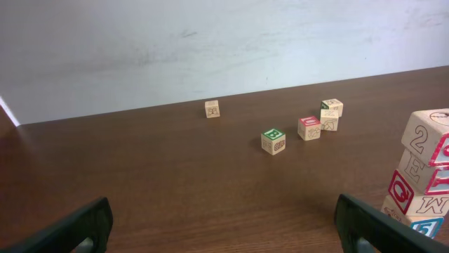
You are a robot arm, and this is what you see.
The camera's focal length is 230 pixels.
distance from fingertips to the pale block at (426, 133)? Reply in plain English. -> 16.3 centimetres in a straight line.
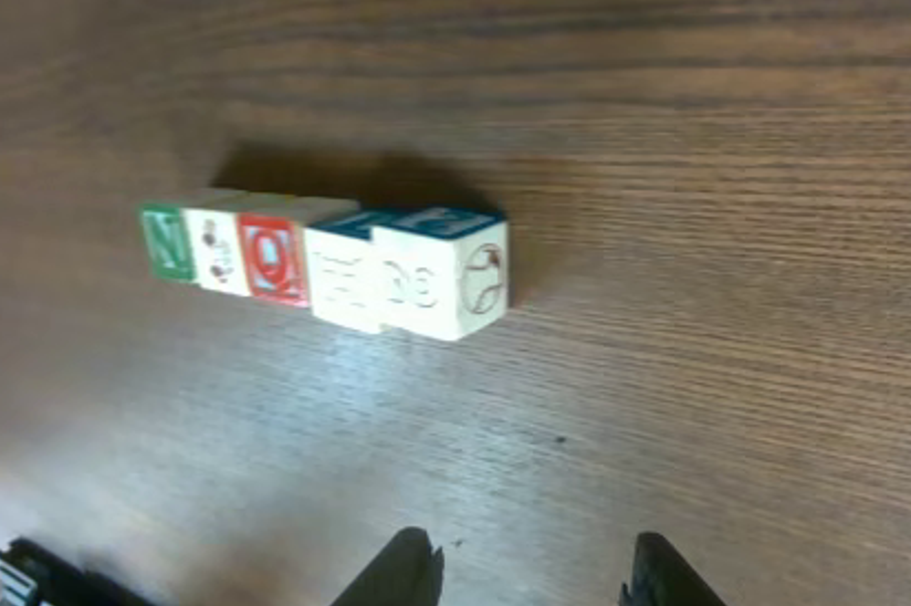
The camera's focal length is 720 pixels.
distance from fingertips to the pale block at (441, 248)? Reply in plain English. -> 11.7 centimetres in a straight line.
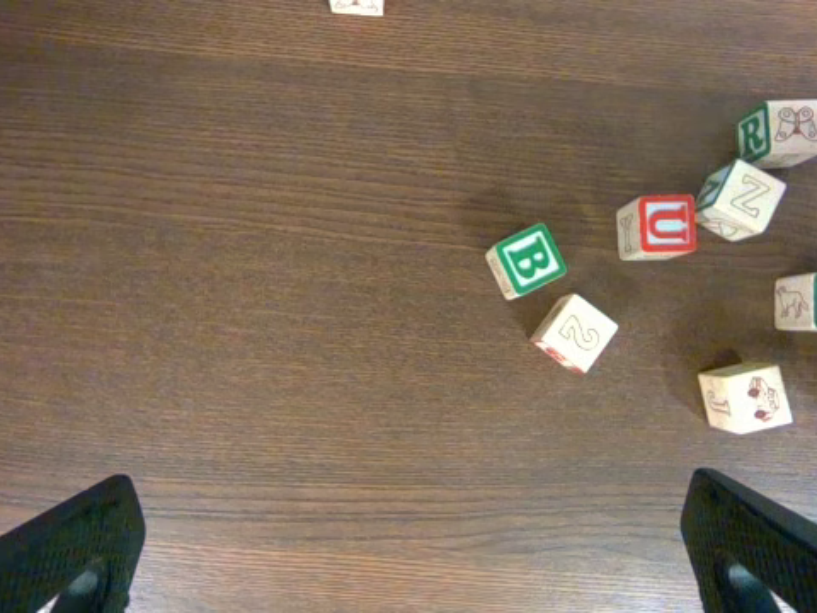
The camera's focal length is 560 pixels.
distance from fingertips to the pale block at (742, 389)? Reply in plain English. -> 25.8 centimetres in a straight line.
